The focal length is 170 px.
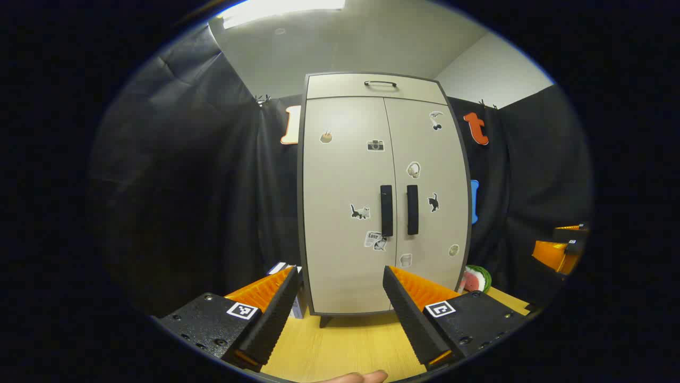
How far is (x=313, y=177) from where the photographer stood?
44.6cm

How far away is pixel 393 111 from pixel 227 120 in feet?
2.272

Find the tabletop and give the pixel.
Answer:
[345, 346]

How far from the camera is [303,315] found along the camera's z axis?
523 mm

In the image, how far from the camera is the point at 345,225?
1.448 ft

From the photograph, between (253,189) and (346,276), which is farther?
(253,189)

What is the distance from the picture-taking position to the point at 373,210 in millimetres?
441

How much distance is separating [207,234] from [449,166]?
881 millimetres

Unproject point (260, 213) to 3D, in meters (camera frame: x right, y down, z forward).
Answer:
(-0.457, 0.124, 0.902)

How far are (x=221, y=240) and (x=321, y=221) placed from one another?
490mm

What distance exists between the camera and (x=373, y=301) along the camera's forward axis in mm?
440

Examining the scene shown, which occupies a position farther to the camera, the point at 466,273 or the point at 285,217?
the point at 285,217

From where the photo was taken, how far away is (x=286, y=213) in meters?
0.901

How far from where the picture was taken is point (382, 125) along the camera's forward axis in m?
0.450

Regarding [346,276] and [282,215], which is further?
[282,215]

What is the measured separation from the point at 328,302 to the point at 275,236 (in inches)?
22.51

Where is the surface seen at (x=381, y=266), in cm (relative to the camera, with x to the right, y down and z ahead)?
(11.9, 23.5, 43.9)

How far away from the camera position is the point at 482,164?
76.7cm
